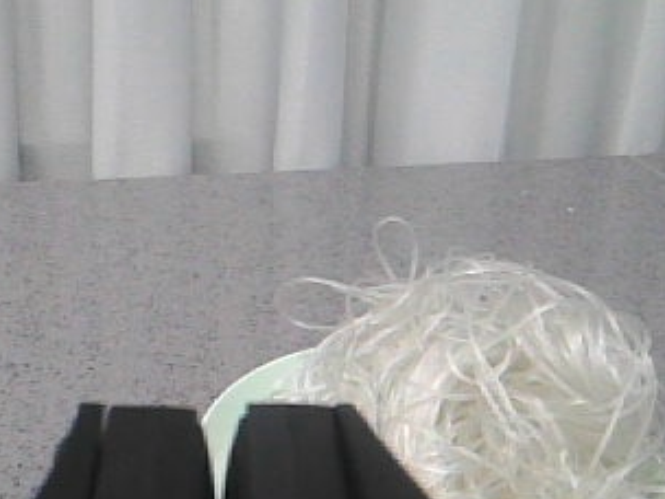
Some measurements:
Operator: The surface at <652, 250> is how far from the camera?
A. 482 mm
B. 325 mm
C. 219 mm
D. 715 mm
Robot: D
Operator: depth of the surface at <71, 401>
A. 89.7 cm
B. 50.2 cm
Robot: B
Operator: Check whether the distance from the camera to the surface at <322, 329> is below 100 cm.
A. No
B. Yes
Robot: B
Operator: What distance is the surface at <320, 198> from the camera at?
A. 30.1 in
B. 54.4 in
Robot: A
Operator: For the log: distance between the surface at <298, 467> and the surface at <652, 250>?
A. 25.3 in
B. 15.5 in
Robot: A
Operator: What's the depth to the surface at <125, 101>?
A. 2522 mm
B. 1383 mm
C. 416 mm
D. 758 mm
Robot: D
